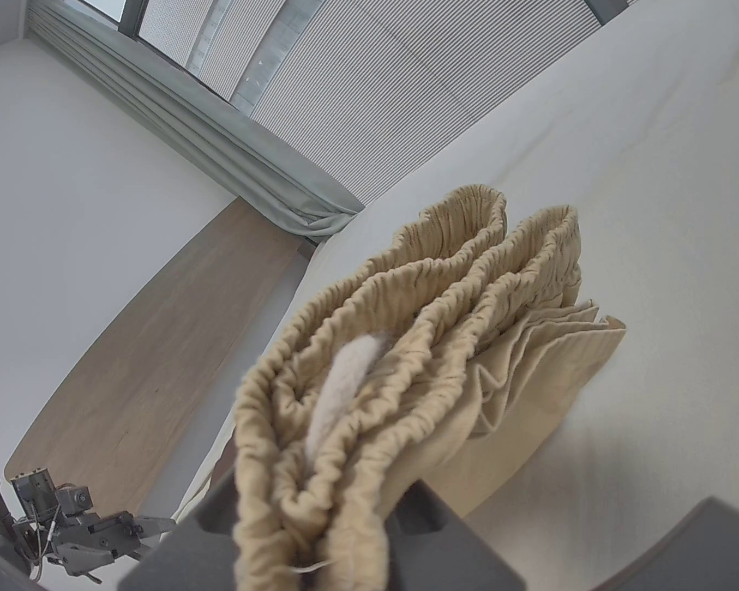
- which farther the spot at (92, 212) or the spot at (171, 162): The spot at (171, 162).
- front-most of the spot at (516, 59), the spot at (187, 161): The spot at (516, 59).
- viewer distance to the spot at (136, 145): 37.9in.
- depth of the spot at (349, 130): 42.5in.
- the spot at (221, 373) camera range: 33.9in.
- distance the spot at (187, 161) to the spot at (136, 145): 10.8in.
